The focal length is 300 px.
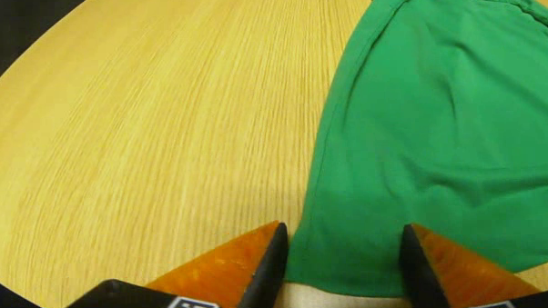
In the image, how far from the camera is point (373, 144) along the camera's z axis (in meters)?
0.169

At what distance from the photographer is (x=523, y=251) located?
111 mm

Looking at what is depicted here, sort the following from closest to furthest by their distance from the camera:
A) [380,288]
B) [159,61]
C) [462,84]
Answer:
[380,288] → [462,84] → [159,61]

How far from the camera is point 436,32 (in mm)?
213

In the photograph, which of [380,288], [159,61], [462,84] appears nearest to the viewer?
[380,288]

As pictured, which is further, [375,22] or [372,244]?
[375,22]

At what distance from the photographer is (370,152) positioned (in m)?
0.167

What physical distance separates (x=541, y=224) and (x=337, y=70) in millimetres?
190

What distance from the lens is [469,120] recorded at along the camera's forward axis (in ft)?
0.534

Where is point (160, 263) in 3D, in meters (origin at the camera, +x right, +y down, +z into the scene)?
(-0.067, 0.073, 0.148)

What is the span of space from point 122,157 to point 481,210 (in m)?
0.233

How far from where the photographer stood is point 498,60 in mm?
182

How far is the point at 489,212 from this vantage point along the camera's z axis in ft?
0.427

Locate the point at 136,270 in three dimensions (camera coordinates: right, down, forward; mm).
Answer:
(-85, 80, 146)

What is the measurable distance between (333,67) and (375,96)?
46 millimetres

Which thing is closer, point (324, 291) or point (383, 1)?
point (324, 291)

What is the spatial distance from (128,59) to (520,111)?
0.354m

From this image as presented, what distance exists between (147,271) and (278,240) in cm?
8.4

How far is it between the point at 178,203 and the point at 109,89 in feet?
0.498

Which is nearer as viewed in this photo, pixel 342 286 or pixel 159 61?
pixel 342 286

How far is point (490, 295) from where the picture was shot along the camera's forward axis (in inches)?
2.67

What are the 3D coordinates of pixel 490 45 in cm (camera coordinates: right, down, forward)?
(19.4, -10.6, 19.3)

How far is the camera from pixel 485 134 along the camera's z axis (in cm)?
15.4
